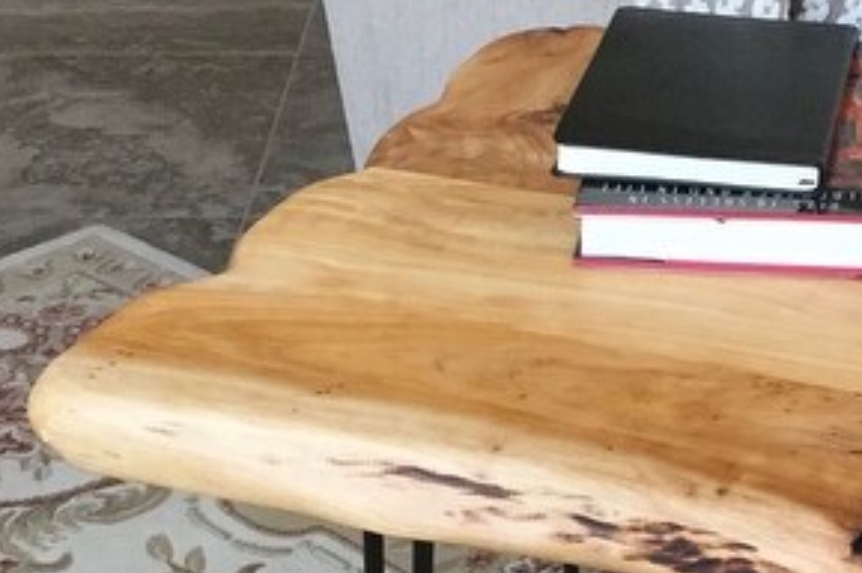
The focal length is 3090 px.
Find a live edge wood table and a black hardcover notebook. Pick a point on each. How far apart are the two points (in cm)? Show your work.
Live edge wood table: at (729, 434), depth ~ 131.5 cm
Black hardcover notebook: at (708, 99), depth ~ 149.2 cm
Gap in the image plane ~ 16.8 cm
Depth gap = 149.2 - 131.5 = 17.7 cm
Total distance = sqrt(gap in the image plane**2 + depth gap**2) = sqrt(16.8**2 + 17.7**2) = 24.4 cm
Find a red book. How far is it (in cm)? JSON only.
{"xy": [774, 216], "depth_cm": 143.6}
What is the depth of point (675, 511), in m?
1.281
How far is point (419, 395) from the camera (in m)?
1.338
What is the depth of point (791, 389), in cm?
135.0
